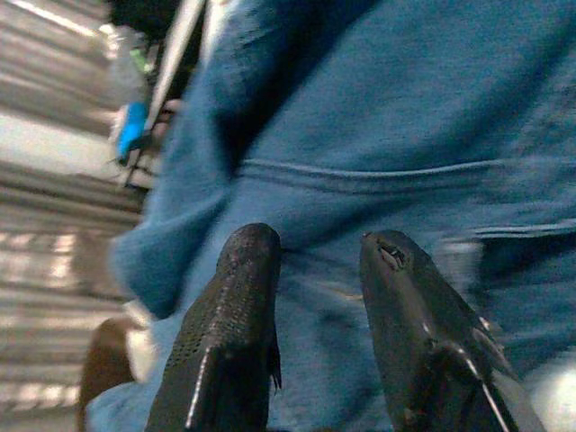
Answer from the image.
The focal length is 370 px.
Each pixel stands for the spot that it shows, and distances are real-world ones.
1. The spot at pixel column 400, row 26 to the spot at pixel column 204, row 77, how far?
7.9 centimeters
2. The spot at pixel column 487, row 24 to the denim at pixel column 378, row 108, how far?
3.9 centimeters
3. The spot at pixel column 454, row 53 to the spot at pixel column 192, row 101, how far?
10.6 centimeters
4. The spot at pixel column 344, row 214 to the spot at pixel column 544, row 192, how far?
5.9 centimeters
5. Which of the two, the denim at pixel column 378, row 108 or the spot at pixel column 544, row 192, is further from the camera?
The denim at pixel column 378, row 108
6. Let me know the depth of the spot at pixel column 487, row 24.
10.3 centimeters
